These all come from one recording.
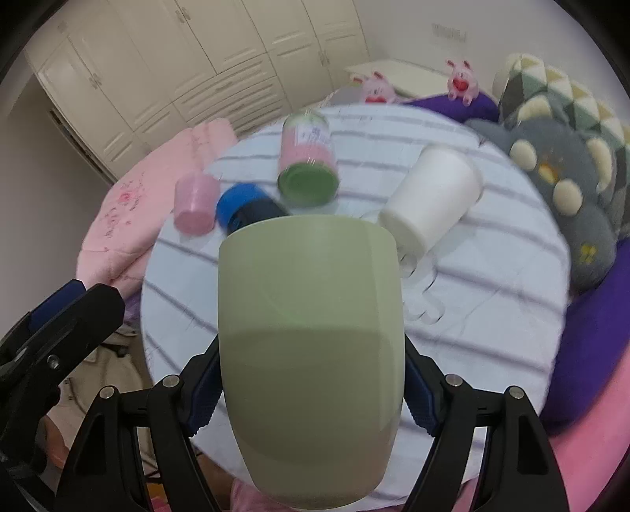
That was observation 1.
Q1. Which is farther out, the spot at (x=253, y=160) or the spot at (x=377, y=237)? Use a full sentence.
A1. Between the spot at (x=253, y=160) and the spot at (x=377, y=237), the more distant from the lens is the spot at (x=253, y=160).

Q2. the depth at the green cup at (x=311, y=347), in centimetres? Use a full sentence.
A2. Along the camera's viewing axis, the green cup at (x=311, y=347) is 6.7 centimeters out.

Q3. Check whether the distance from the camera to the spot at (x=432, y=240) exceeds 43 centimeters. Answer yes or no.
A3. No.

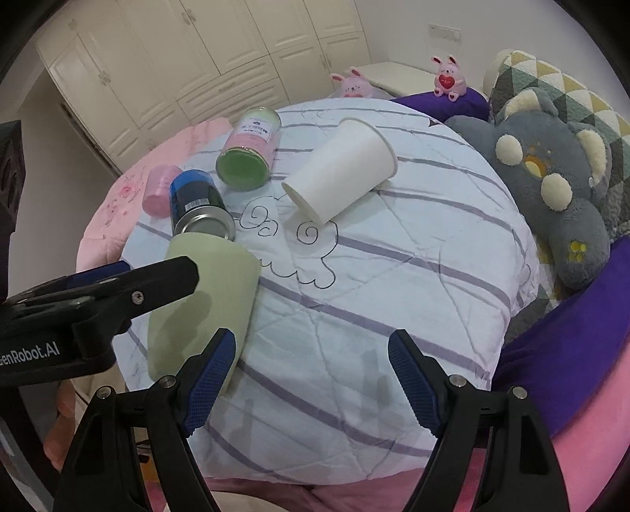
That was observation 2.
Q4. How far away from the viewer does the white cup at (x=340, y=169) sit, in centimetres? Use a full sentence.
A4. From the viewpoint of this photo, the white cup at (x=340, y=169) is 17.9 centimeters away.

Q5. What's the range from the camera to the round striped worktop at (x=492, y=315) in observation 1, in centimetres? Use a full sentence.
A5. The distance between the camera and the round striped worktop at (x=492, y=315) in observation 1 comes out to 15.3 centimeters.

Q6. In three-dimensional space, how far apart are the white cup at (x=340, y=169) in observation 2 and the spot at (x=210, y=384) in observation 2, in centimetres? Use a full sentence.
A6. As the crow flies, the white cup at (x=340, y=169) in observation 2 to the spot at (x=210, y=384) in observation 2 is 16.9 centimeters.

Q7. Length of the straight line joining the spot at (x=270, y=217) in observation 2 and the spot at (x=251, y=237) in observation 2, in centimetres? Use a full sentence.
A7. distance from the spot at (x=270, y=217) in observation 2 to the spot at (x=251, y=237) in observation 2 is roughly 2.8 centimeters

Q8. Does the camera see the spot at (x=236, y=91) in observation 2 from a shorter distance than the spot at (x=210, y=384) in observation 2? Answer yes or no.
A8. No.

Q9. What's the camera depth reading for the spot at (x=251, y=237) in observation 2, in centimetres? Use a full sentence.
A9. The depth of the spot at (x=251, y=237) in observation 2 is 23.6 centimeters.

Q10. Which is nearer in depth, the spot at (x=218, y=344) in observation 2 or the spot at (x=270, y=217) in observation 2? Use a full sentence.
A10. Measured from the camera, the closer of the spot at (x=218, y=344) in observation 2 and the spot at (x=270, y=217) in observation 2 is the spot at (x=218, y=344) in observation 2.

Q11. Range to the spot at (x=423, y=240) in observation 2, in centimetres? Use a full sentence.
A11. The range from the camera to the spot at (x=423, y=240) in observation 2 is 17.5 centimeters.

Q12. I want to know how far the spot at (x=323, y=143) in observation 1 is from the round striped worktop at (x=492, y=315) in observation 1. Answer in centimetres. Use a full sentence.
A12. The Euclidean distance from the spot at (x=323, y=143) in observation 1 to the round striped worktop at (x=492, y=315) in observation 1 measures 23.8 centimeters.

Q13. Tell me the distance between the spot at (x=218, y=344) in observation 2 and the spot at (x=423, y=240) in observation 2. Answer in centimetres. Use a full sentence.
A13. Measured in 3D, the distance from the spot at (x=218, y=344) in observation 2 to the spot at (x=423, y=240) in observation 2 is 16.1 centimeters.

